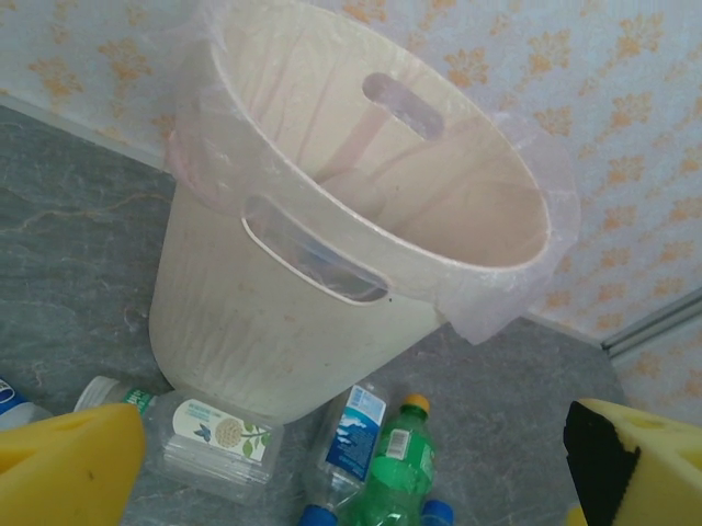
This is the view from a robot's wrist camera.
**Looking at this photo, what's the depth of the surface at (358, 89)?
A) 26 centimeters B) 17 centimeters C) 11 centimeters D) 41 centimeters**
D

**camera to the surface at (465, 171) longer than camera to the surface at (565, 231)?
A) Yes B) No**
A

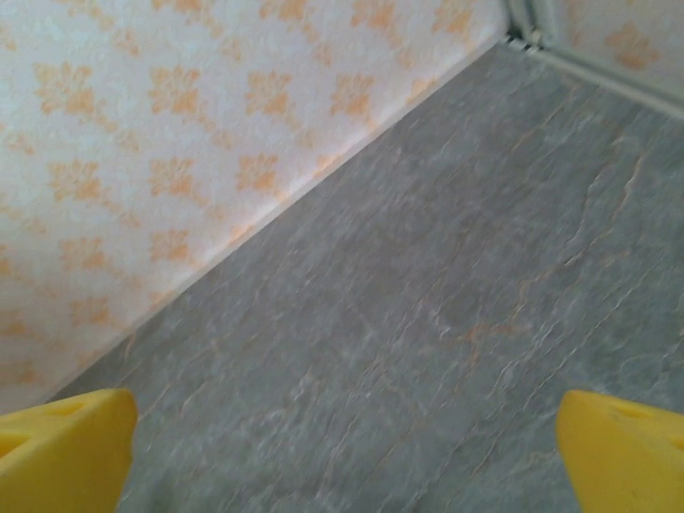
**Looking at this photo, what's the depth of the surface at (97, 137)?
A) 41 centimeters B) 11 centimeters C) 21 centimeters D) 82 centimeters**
A

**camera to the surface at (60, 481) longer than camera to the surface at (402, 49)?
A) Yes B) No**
B

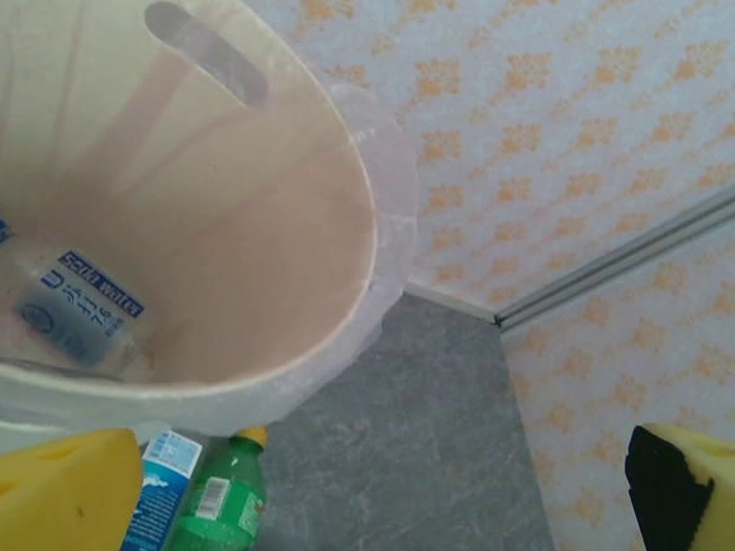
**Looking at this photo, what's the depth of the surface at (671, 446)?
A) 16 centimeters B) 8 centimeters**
B

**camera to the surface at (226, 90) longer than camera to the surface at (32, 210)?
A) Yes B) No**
B

